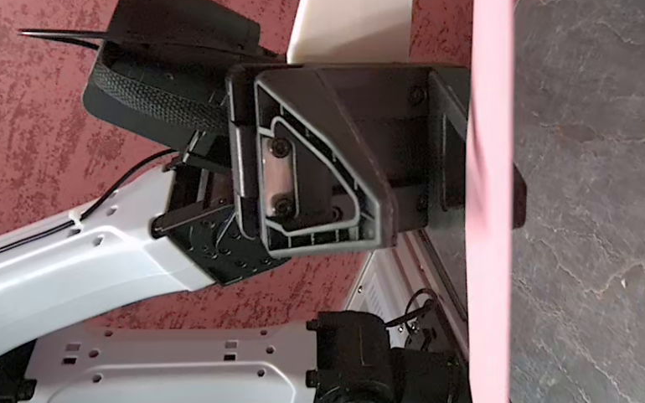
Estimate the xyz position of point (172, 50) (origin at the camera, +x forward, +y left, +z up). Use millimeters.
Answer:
(285, 61, 64)

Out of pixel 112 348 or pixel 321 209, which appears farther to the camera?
pixel 112 348

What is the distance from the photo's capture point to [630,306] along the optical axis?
370 mm

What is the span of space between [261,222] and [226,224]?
102 millimetres

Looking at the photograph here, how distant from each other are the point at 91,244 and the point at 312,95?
216 mm

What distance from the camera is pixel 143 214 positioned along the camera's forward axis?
36.4 centimetres

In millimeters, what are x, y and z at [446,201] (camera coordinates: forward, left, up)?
(232, -52, 0)

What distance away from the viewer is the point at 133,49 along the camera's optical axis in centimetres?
28.4

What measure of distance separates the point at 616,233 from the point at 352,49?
28.2cm

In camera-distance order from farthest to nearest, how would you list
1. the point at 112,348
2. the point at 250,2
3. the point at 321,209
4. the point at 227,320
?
the point at 227,320, the point at 250,2, the point at 112,348, the point at 321,209

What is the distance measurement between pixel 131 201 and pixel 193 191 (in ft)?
0.127

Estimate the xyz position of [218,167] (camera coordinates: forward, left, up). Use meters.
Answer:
(0.326, 0.048, 0.017)

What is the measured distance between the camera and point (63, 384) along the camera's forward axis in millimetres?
470

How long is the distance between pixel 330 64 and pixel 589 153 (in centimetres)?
31.5

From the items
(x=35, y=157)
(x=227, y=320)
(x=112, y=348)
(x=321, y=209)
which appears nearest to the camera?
(x=321, y=209)

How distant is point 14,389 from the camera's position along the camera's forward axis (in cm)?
46.4

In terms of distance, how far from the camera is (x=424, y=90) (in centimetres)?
23.5

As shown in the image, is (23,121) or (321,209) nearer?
(321,209)

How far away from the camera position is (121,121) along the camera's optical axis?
321mm

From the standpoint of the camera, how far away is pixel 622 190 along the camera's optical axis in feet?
1.314

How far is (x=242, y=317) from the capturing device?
0.891 meters

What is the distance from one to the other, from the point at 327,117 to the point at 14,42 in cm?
59.0
